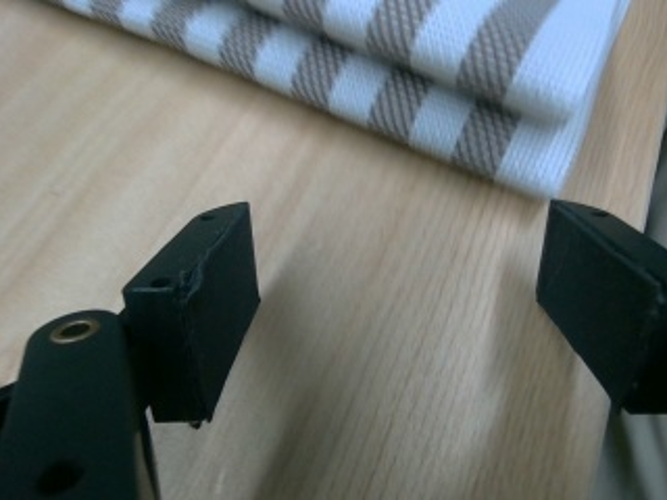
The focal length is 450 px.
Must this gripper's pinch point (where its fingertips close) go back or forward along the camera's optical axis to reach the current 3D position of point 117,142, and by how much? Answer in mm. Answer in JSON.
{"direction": "forward", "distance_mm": 32}

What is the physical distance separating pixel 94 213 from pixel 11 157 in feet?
0.110

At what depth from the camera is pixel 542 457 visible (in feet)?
0.318

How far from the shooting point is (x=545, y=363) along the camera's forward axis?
10.6cm

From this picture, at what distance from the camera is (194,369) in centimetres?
7.4

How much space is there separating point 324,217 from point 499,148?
5.0 cm

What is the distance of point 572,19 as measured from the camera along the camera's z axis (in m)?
0.103

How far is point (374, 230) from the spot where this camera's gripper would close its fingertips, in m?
0.017

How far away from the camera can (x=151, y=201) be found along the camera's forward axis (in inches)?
5.10

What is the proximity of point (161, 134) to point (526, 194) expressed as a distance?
4.22 inches

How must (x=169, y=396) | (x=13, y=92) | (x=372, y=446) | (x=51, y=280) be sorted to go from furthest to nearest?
(x=13, y=92), (x=51, y=280), (x=372, y=446), (x=169, y=396)

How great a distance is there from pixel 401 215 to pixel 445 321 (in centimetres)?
3.2

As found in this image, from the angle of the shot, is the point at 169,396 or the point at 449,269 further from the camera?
the point at 449,269

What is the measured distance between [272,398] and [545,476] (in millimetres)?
63

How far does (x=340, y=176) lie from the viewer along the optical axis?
0.131 m

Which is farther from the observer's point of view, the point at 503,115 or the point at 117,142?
the point at 117,142

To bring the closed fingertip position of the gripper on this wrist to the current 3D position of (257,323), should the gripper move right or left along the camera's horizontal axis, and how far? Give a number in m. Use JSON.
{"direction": "left", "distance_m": 0.033}

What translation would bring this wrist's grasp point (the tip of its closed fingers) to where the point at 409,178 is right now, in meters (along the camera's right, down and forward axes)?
(0.008, -0.016, 0.023)

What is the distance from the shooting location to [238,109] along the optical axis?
14.2 cm

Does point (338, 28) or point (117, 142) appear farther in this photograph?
point (117, 142)

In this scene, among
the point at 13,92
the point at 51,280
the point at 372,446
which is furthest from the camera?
the point at 13,92

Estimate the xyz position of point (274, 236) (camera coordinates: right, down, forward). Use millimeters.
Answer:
(-16, -4, 124)

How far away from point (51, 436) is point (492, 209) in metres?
0.109

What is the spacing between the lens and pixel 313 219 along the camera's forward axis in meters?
0.125

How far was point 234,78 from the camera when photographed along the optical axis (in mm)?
147

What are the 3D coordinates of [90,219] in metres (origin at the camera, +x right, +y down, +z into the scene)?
(-0.065, -0.008, 0.128)

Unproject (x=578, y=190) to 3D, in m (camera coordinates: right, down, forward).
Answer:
(0.072, -0.017, 0.126)
